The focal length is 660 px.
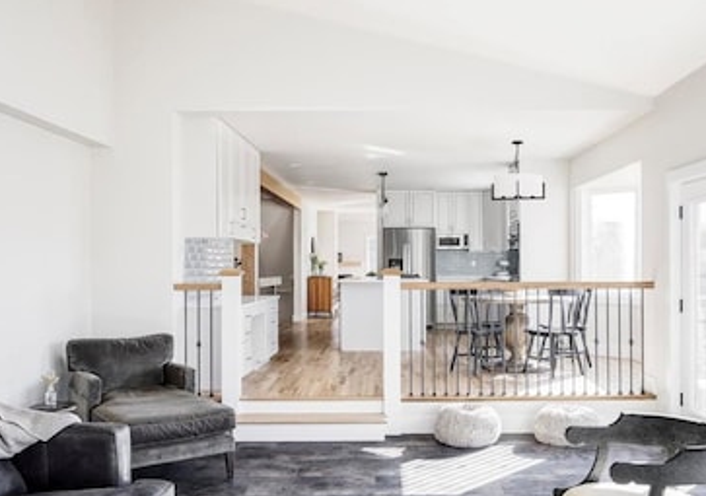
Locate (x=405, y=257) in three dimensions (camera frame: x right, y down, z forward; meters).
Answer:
(0.89, 0.18, 11.07)

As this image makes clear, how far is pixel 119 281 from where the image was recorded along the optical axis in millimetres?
5679

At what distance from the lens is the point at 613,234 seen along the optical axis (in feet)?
25.8

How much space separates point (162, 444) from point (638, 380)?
15.3 feet

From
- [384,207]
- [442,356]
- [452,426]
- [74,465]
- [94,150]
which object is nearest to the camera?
[74,465]

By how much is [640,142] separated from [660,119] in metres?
0.48

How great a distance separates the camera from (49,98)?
15.6 ft

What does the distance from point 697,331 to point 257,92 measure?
4007 millimetres

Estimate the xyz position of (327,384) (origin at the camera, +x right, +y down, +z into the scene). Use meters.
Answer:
(-0.23, 1.27, 6.08)

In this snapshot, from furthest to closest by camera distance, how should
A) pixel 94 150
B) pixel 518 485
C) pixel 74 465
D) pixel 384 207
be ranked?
pixel 384 207
pixel 94 150
pixel 518 485
pixel 74 465

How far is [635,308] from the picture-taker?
738cm

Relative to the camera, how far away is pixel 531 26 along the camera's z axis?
4815 millimetres

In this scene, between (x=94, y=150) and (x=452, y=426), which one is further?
(x=94, y=150)

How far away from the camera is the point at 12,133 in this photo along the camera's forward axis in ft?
15.3

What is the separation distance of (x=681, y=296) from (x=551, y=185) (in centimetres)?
365

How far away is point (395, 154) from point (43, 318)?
4360mm

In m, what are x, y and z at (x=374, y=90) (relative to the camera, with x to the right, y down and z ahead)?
(0.19, -1.30, 5.63)

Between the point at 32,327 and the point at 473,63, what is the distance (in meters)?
3.97

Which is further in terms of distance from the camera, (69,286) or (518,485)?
(69,286)

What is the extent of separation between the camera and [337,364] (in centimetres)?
731

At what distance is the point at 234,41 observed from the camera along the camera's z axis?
5.75 m

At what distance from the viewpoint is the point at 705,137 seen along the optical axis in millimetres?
4658

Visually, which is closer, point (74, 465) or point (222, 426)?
point (74, 465)
